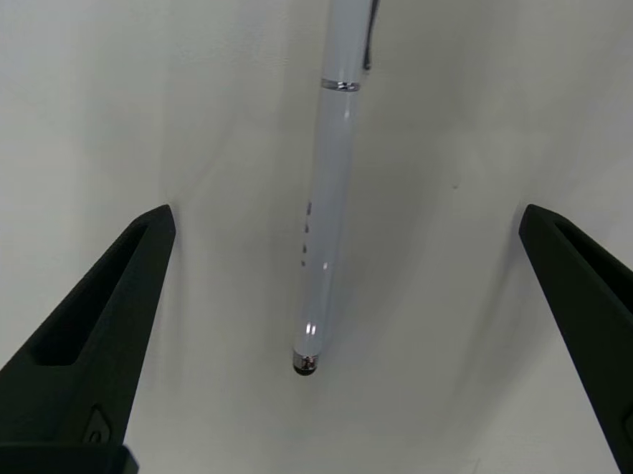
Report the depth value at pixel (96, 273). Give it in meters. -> 0.092m
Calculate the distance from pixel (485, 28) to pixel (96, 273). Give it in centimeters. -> 10.0cm
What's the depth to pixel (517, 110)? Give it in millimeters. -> 114mm
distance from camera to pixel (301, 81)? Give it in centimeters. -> 11.2cm
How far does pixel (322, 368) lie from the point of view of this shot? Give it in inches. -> 6.1in
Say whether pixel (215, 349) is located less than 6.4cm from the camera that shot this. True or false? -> false
